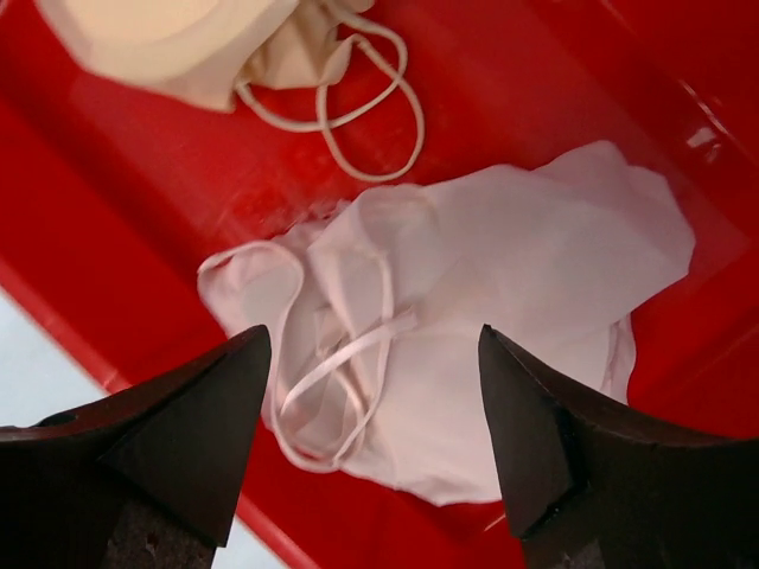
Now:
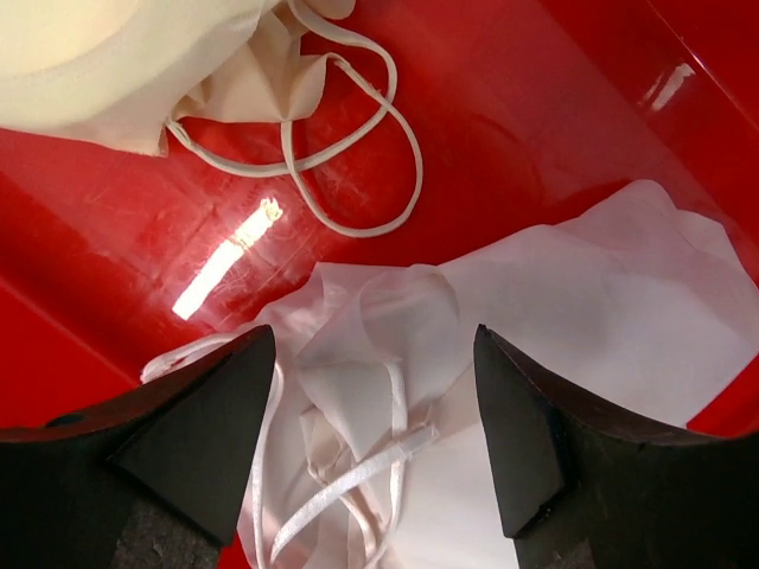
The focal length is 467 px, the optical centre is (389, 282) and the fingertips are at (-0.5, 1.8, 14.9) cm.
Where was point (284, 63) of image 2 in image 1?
[322, 45]
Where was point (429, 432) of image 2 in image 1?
[411, 319]
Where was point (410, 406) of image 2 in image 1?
[398, 300]
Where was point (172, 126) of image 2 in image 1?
[239, 87]
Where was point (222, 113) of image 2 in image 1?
[276, 80]
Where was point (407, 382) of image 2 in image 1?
[396, 278]
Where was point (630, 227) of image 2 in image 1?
[586, 174]
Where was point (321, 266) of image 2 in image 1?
[343, 202]
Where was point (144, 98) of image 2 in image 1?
[220, 60]
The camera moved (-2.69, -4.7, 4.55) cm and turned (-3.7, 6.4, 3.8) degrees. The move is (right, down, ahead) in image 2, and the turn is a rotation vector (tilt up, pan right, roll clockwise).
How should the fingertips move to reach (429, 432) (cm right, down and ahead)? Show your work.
Same point in image 1: (411, 319)
Lens distortion: small
Without the rotation = (411, 319) rotated by (3.7, -6.4, -3.8) degrees = (360, 289)
Shift in y = 289 - 432 = -143 px
Pixels from centre = 289 - 282 = 7 px
Depth = (focal length * move down - pixels from centre * move ahead) / shift = (467 * (-4.7) - 7 * 4.55) / (-143) = (-2194.9 - 31.85) / (-143) = -2226.75 / (-143) = 15.6 cm
Right of the camera = (x - centre x) * depth / focal length = (429 - 389) * 15.6 / 467 = 1.3 cm
Down from the camera = (y - centre y) * depth / focal length = (432 - 282) * 15.6 / 467 = 5.0 cm
From the fingertips = (right, down, depth) - fingertips = (1.3, 5.0, 15.6) - (-0.5, 1.8, 14.9) = (1.8, 3.2, 0.7) cm
Between the fingers? no
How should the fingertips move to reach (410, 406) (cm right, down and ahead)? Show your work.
Same point in image 1: (398, 300)
Lens distortion: small
Without the rotation = (398, 300) rotated by (3.7, -6.4, -3.8) degrees = (346, 271)
Shift in y = 271 - 406 = -135 px
Pixels from centre = 271 - 282 = -11 px
Depth = (focal length * move down - pixels from centre * move ahead) / shift = (467 * (-4.7) - (-11) * 4.55) / (-135) = (-2194.9 - (-50.05)) / (-135) = -2144.85 / (-135) = 15.9 cm
Right of the camera = (x - centre x) * depth / focal length = (410 - 389) * 15.9 / 467 = 0.7 cm
Down from the camera = (y - centre y) * depth / focal length = (406 - 282) * 15.9 / 467 = 4.2 cm
From the fingertips = (right, down, depth) - fingertips = (0.7, 4.2, 15.9) - (-0.5, 1.8, 14.9) = (1.2, 2.4, 1.0) cm
Between the fingers? no
